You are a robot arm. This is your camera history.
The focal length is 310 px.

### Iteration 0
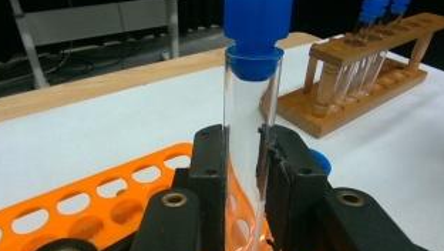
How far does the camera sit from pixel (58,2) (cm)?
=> 168cm
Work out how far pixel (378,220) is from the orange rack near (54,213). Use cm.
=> 16cm
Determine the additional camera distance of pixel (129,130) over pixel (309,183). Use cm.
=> 24cm

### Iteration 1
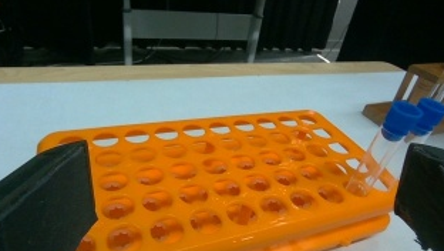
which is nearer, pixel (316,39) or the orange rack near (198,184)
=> the orange rack near (198,184)
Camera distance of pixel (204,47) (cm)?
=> 236cm
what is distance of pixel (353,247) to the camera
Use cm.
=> 23cm

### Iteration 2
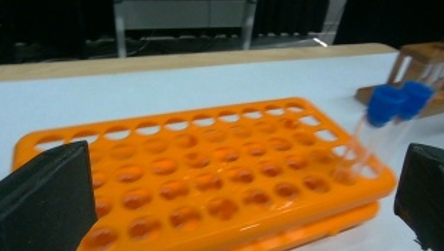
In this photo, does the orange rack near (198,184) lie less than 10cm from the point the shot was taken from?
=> no
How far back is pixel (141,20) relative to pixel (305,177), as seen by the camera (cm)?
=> 147cm
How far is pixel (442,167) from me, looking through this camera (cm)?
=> 7cm
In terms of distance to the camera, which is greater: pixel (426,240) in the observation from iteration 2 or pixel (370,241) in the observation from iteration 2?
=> pixel (370,241) in the observation from iteration 2

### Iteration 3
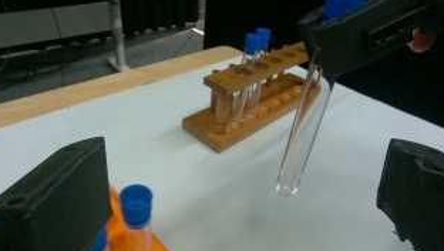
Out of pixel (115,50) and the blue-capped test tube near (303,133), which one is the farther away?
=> pixel (115,50)
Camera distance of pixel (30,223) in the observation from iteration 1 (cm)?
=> 6cm
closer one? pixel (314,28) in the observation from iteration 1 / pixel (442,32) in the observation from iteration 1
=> pixel (442,32) in the observation from iteration 1
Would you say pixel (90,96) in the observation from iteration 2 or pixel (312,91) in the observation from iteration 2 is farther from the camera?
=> pixel (312,91) in the observation from iteration 2
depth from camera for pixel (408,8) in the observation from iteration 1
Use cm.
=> 125cm
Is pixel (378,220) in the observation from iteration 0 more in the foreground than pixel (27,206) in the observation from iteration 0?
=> yes
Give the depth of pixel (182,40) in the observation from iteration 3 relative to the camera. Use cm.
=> 245cm
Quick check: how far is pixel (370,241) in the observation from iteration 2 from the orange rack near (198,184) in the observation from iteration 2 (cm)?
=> 14cm
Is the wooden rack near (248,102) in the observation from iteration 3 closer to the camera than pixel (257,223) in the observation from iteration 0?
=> no
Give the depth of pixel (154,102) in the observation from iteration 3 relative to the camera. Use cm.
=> 45cm
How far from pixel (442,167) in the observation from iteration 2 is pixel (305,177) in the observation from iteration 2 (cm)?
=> 14cm
